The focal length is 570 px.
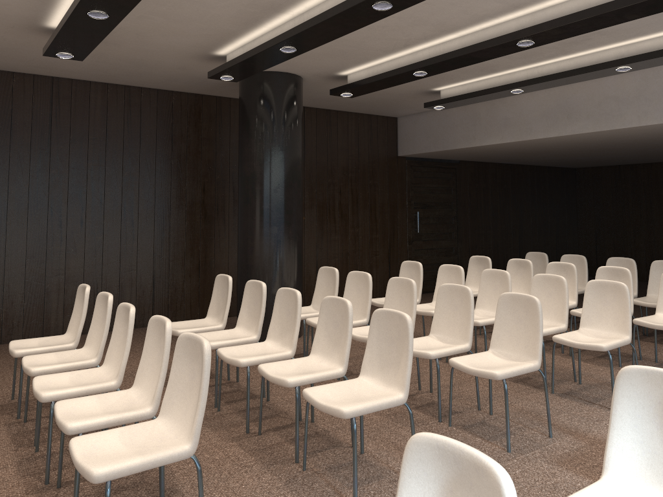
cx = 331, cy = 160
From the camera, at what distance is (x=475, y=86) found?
734cm

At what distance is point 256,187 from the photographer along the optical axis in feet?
21.8

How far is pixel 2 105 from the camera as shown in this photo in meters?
6.62

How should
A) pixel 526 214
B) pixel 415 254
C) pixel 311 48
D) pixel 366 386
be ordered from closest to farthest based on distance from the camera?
pixel 366 386
pixel 311 48
pixel 415 254
pixel 526 214

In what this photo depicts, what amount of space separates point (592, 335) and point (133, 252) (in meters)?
5.42

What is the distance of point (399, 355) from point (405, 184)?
22.7ft

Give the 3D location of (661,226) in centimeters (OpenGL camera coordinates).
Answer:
(671, -134, -1155)

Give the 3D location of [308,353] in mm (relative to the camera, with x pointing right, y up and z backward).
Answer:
(-241, -2025, -5958)

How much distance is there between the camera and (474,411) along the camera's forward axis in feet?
13.9

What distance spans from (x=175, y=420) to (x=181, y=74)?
487cm

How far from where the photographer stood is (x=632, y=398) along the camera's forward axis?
7.12 ft

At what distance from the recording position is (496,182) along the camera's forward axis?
1156 centimetres

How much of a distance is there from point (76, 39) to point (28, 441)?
302 centimetres

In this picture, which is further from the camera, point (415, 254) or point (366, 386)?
point (415, 254)

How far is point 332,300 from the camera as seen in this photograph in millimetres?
3964

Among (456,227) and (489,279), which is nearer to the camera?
(489,279)

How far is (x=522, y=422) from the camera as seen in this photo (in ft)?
13.1

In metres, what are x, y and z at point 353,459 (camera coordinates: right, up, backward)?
(0.11, -1.51, -2.88)

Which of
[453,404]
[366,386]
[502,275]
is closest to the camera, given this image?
[366,386]

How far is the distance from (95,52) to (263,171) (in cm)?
221

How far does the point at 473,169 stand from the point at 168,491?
908 cm

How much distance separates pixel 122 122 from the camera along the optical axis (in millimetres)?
7394
